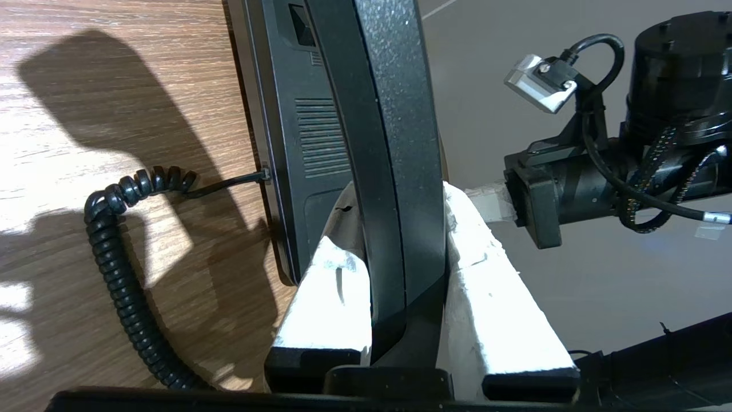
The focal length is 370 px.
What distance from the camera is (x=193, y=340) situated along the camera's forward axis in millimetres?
249

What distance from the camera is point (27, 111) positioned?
0.642 feet

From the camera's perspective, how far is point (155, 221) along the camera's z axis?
23.8cm

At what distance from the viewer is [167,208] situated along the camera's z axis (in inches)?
9.56

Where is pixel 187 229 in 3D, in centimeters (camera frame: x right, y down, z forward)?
(-12.0, 1.2, 25.1)

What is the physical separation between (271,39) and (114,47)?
0.308ft

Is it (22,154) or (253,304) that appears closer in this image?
(22,154)

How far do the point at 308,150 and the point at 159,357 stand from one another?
160 millimetres

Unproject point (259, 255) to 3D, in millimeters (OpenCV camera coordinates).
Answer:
(-81, 34, 284)

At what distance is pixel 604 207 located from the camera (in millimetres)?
272

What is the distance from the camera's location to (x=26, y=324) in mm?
201

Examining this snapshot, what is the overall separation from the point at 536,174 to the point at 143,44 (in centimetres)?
27.9

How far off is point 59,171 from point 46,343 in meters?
0.10

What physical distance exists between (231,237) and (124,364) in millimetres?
101

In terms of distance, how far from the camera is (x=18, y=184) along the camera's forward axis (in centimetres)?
19.3

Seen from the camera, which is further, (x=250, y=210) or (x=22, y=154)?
(x=250, y=210)

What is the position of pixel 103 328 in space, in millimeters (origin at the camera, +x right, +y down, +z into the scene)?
(-157, 70, 223)

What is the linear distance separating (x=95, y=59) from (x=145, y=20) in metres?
0.04

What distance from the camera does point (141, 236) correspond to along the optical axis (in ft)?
0.76

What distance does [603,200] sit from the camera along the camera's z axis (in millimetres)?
269

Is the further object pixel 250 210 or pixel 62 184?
pixel 250 210
